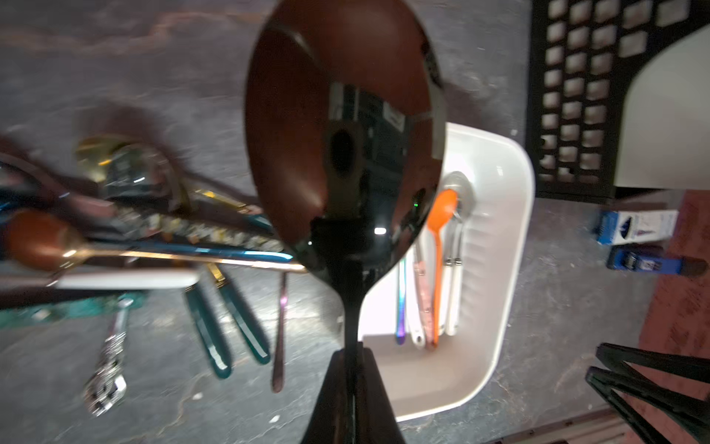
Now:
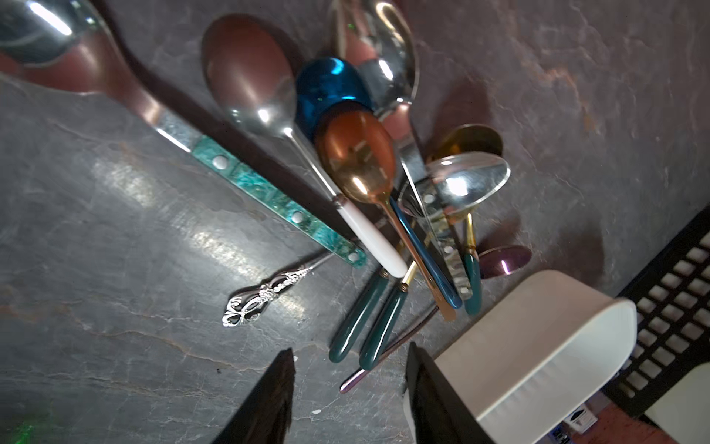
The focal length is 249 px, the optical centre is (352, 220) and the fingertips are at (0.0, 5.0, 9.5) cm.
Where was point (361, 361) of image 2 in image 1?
[258, 360]
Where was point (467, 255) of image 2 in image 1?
[248, 216]
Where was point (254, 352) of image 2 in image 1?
[155, 414]
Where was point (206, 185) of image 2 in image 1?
out of view
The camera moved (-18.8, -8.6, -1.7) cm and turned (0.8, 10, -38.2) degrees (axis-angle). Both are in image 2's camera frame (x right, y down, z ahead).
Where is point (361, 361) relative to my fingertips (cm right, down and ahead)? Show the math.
Same point in image 1: (258, 360)
Lens distortion: small
With the camera's turn undone = (258, 360) rotated by (-0.8, -10, 38.2) degrees = (127, 267)
Disparity in x = 127 - 361 = -234 px
Pixels from centre = 127 - 352 = -225 px
Depth = (focal length × move right - pixels from centre × move ahead) / disparity = (249 × (-18.8) - (-225) × (-1.7)) / (-234) = (-4681.2 - 382.5) / (-234) = -5063.7 / (-234) = 21.6 cm
Right of the camera ≈ 0.8 cm
Down from the camera ≈ 11.5 cm
From the fingertips = (right, down, depth) - fingertips = (0.8, 11.5, 21.6) - (0.0, 5.0, 9.5) = (0.8, 6.5, 12.1) cm
Between the fingers? no
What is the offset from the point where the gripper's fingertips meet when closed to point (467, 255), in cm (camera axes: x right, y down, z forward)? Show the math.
Same point in image 1: (248, 216)
Lens distortion: small
With the camera's turn undone = (248, 216) rotated by (-0.8, -10, 38.2) degrees = (223, 135)
Disparity in x = 223 - 467 = -244 px
Pixels from centre = 223 - 352 = -129 px
Depth = (focal length × move right - pixels from centre × move ahead) / disparity = (249 × (-18.8) - (-129) × (-1.7)) / (-244) = (-4681.2 - 219.3) / (-244) = -4900.5 / (-244) = 20.1 cm
Right of the camera = (x - centre x) × depth / focal length = (467 - 352) × 20.1 / 249 = 9.3 cm
Down from the camera = (y - centre y) × depth / focal length = (255 - 220) × 20.1 / 249 = 2.8 cm
From the fingertips = (right, down, depth) - fingertips = (9.3, 2.8, 20.1) - (0.0, 5.0, 9.5) = (9.3, -2.2, 10.6) cm
Between the fingers? no
